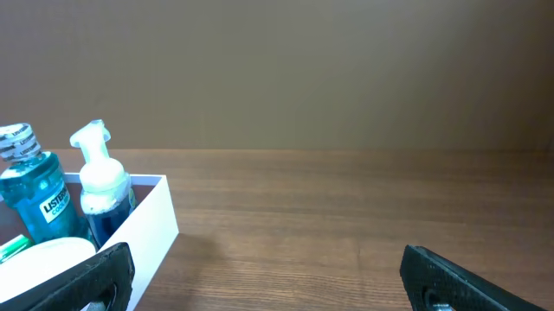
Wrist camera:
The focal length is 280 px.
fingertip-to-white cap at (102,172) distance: 10.6 inches
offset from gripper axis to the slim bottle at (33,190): 9.9 inches to the left, then 3.2 inches down
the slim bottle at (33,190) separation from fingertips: 12.4 inches
